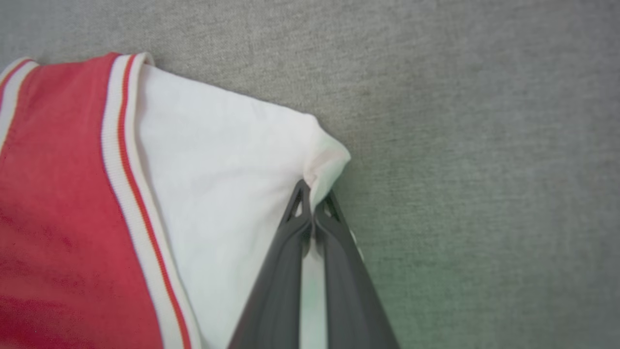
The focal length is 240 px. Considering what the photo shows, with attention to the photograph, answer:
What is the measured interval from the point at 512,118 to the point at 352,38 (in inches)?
2.59

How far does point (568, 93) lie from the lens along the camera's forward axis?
0.260 feet

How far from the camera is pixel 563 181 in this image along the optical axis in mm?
81

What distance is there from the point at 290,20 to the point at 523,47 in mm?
87

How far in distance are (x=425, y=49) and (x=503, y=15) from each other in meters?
0.030

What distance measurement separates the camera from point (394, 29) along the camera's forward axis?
0.088m

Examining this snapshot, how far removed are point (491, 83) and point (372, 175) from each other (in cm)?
5.4

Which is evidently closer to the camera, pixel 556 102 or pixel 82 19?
pixel 556 102

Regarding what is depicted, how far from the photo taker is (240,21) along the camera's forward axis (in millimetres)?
99

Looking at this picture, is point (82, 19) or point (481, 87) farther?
point (82, 19)

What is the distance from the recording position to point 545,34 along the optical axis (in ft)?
0.261

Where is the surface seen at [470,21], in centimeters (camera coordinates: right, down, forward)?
(5.9, -5.5, 8.4)

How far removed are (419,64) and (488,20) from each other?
0.094ft

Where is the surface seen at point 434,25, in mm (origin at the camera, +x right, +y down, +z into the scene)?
(46, -54, 86)

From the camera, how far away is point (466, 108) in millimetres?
85

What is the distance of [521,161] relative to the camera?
83mm

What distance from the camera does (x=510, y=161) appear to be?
8.3 cm

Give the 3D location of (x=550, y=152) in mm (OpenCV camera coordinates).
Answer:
(87, -7, 81)

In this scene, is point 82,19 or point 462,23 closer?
point 462,23

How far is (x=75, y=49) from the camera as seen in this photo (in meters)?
0.116
